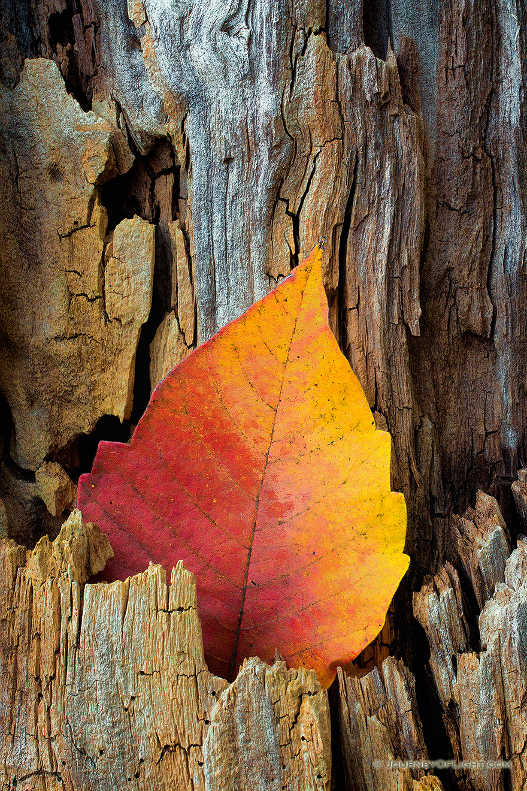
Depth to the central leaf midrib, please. 14.7 cm.
